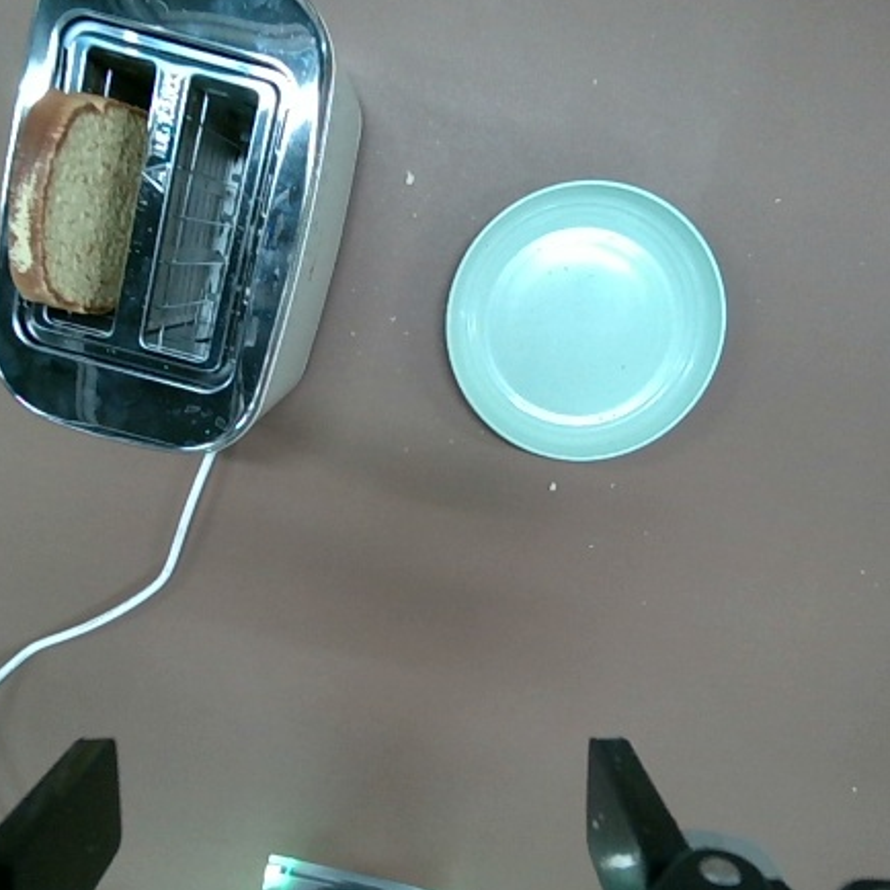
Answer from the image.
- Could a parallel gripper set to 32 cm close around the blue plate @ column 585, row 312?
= yep
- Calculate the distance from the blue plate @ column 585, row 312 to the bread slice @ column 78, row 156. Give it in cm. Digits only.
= 35.5
